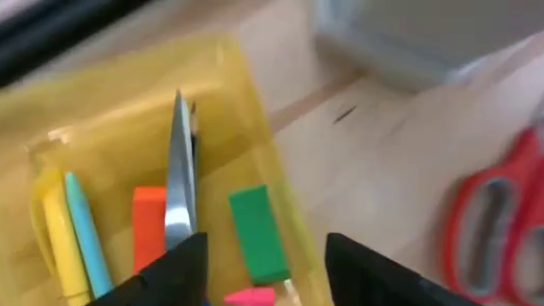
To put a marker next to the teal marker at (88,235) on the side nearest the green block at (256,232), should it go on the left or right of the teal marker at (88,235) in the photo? right
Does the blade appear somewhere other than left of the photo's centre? no
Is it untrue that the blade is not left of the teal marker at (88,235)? no
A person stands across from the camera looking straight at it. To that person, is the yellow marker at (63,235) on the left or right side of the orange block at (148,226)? right
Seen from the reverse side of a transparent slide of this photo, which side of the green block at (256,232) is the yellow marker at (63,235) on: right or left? right
